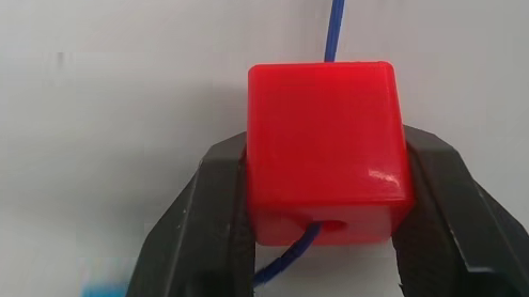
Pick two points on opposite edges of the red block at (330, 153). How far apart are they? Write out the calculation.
True size ≈ 2.8 cm
Endpoints: (247, 156), (405, 151)
Size in the image = sqrt((405 - 247)^2 + (156 - 151)^2) = 158 px
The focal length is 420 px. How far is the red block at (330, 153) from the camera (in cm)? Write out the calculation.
Distance = focal length * true size / size in the image = 420 * 2.8 / 158 = 7.4 cm
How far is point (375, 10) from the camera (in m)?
0.12
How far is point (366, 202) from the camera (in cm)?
7.1
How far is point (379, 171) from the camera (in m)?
0.07
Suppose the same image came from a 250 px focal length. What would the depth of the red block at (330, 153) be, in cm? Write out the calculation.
Distance = focal length * true size / size in the image = 250 * 2.8 / 158 = 4.4 cm
